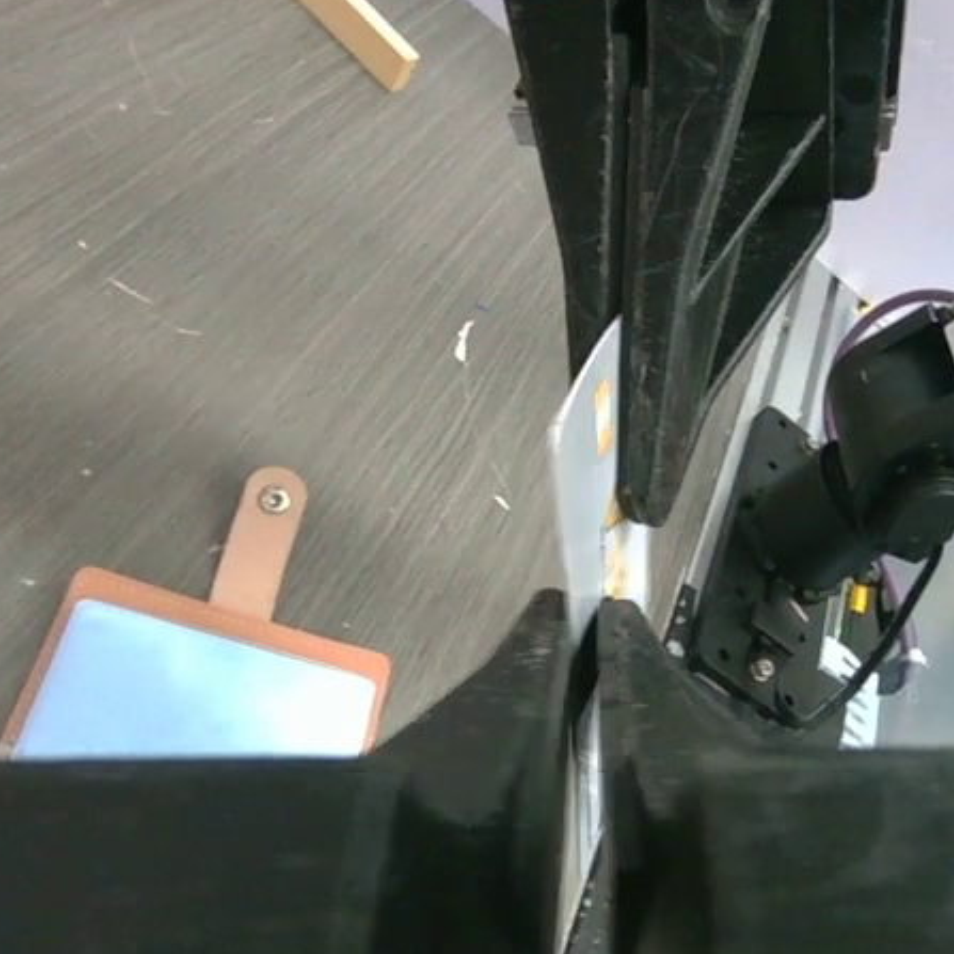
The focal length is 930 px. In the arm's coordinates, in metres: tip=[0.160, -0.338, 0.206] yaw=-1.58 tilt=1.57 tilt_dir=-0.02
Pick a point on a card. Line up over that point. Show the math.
Card: at (583, 466)
Going straight down, the gripper lands at: (253, 908)
Gap right in the image ~ -0.015 m (as if seen from straight overhead; perspective puts the point's pixel right of the landing spot)
Gap up in the image ~ 0.006 m
Image right, in the arm's axes = (cos(yaw), sin(yaw)) = (cos(-1.58), sin(-1.58)) = (-0.009, -1.000)
Image up, in the arm's axes = (-sin(yaw), cos(yaw)) = (1.000, -0.009)
Move = gap right * image right + gap up * image up = -0.015 * (-0.009, -1.000) + 0.006 * (1.000, -0.009) = (0.006, 0.015) m
Target = tip + move = (0.160, -0.338) + (0.006, 0.015) = (0.166, -0.323) m
Length of the move = sqrt(0.006**2 + 0.015**2) = 0.016 m
Already lined up (within 0.02 m)? 0.016 < 0.02, so yes
